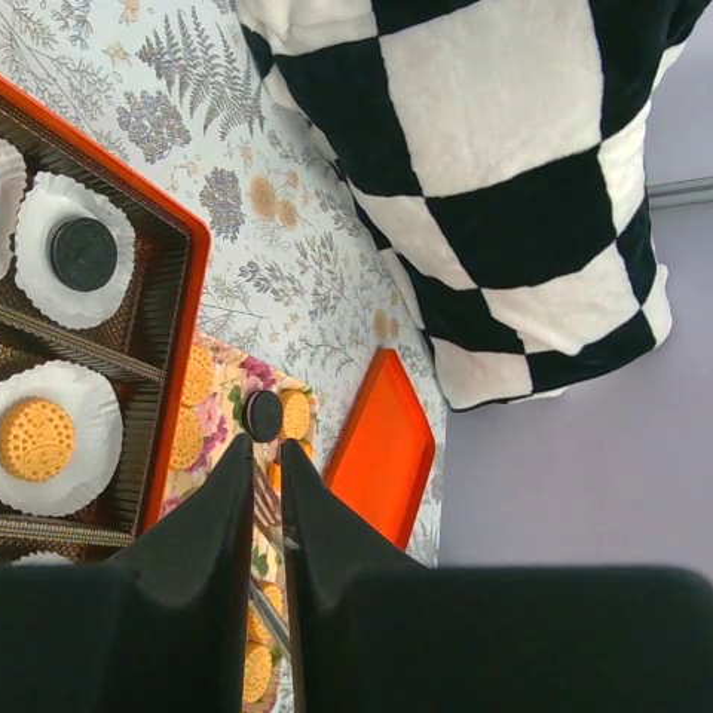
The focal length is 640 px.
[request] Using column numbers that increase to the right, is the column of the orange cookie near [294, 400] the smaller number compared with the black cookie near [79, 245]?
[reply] No.
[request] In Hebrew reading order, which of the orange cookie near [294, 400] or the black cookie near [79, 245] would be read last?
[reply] The black cookie.
